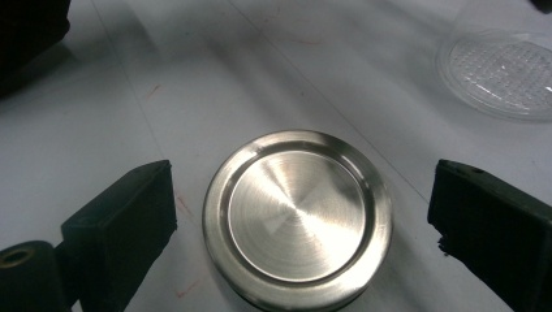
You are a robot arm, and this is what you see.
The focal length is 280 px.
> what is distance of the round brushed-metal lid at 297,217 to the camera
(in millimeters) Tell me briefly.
Along the camera's viewing axis, the round brushed-metal lid at 297,217 is 106 millimeters out.
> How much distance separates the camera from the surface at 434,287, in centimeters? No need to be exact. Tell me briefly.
Relative to the camera, the surface at 434,287 sits at a depth of 11 centimeters.
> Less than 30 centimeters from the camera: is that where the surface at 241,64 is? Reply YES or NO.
YES
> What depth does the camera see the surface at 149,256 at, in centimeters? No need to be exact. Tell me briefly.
The distance between the lens and the surface at 149,256 is 7 centimeters.
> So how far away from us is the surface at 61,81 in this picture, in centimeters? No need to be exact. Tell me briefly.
Measured from the camera, the surface at 61,81 is 18 centimeters away.
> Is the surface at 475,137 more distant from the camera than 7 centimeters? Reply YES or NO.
YES
